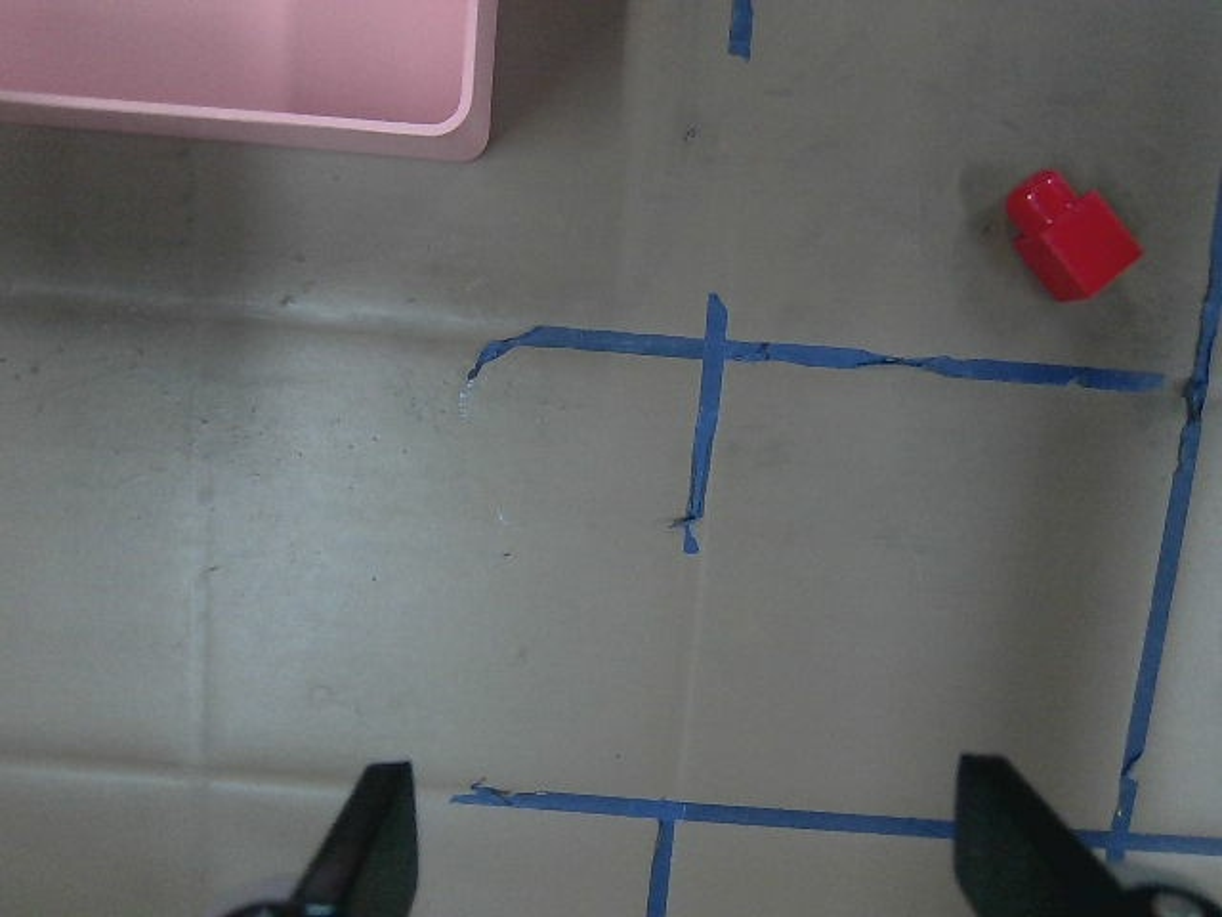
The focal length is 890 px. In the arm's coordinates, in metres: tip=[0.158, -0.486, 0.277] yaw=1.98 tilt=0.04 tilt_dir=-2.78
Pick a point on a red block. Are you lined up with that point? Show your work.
Red block: at (1075, 243)
Going straight down, the gripper lands at: (639, 530)
Gap right in the image ≈ 0.195 m
Gap up in the image ≈ 0.131 m
Image right, in the arm's axes = (cos(yaw), sin(yaw)) = (cos(1.98), sin(1.98)) = (-0.398, 0.917)
Image up, in the arm's axes = (-sin(yaw), cos(yaw)) = (-0.917, -0.398)
Move = gap right * image right + gap up * image up = 0.195 * (-0.398, 0.917) + 0.131 * (-0.917, -0.398) = (-0.198, 0.127) m
Goal = tip + move = (0.158, -0.486) + (-0.198, 0.127) = (-0.040, -0.359) m
Distance to move = sqrt((-0.198)^2 + 0.127^2) = 0.235 m
Lined up (within 0.02 m)? 0.235 >= 0.02, so no
